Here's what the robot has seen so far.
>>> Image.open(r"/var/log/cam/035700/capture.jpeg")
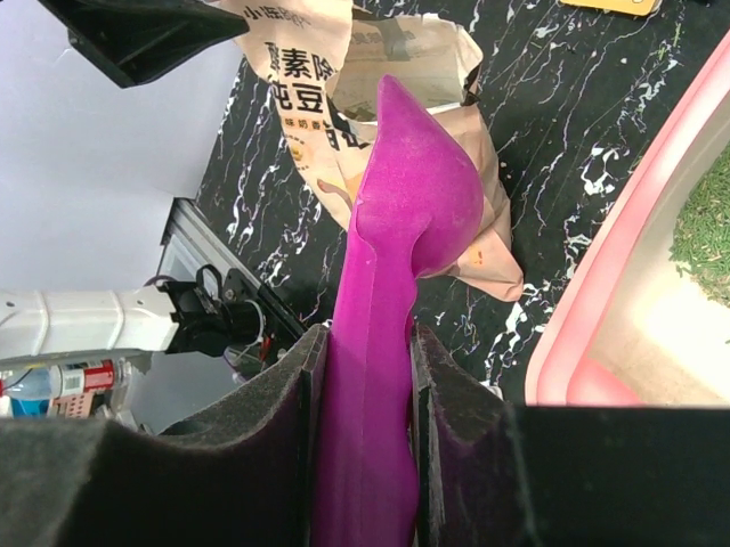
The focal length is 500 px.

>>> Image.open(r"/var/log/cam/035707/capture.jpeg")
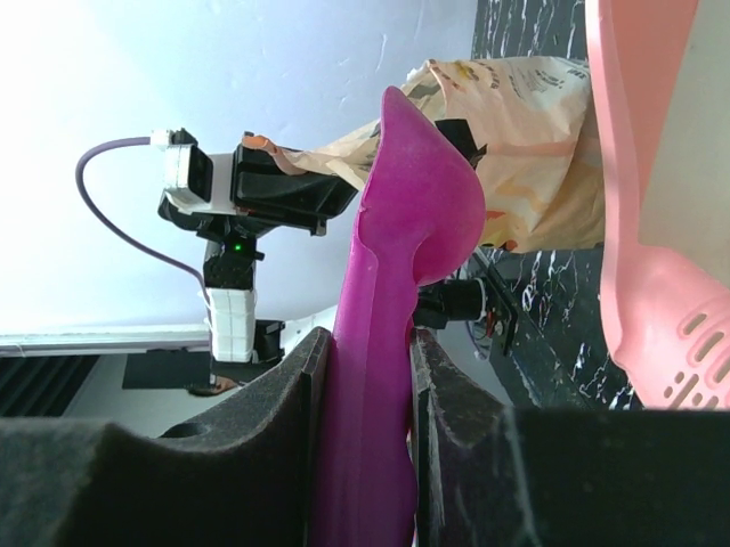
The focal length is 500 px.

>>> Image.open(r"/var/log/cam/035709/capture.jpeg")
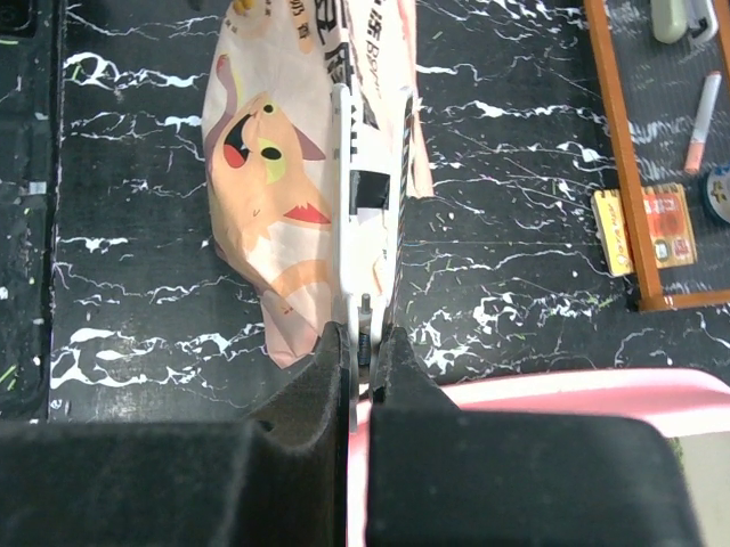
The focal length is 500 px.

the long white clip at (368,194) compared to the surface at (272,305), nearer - The long white clip at (368,194)
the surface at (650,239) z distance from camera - 0.438 metres
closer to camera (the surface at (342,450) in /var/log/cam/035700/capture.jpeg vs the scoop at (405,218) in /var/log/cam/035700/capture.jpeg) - The surface at (342,450) in /var/log/cam/035700/capture.jpeg
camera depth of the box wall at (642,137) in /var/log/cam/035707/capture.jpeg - 0.224 metres
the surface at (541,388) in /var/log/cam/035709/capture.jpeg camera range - 0.318 metres
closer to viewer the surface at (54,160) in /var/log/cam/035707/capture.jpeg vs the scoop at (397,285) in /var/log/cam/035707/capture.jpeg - The scoop at (397,285) in /var/log/cam/035707/capture.jpeg
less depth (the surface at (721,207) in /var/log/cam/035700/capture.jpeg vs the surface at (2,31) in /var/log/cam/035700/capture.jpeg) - The surface at (721,207) in /var/log/cam/035700/capture.jpeg
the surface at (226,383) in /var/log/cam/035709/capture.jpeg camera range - 0.359 metres
